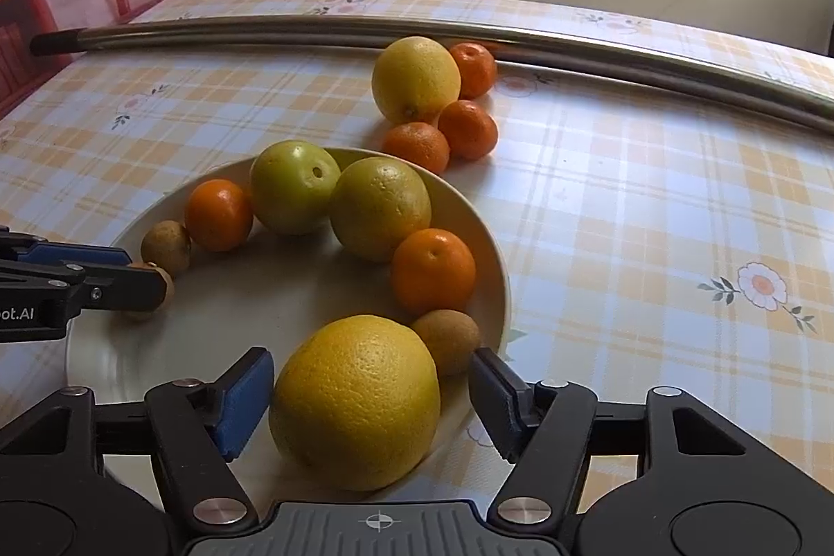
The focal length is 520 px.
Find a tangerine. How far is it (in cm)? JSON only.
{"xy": [433, 271], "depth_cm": 20.1}
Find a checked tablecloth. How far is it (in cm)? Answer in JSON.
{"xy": [675, 205], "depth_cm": 25.3}
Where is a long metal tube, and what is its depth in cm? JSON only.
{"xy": [467, 32], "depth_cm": 36.7}
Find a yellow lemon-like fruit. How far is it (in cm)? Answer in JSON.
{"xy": [415, 79], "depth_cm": 29.1}
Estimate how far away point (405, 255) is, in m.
0.209
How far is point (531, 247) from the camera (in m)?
0.247
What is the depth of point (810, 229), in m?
0.223
